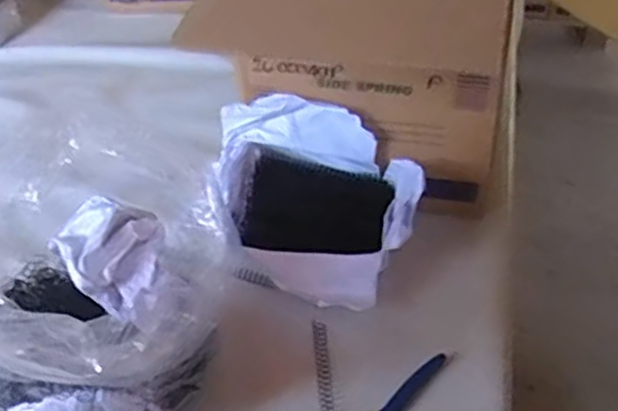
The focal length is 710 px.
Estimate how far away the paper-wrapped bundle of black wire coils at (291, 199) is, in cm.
73.9
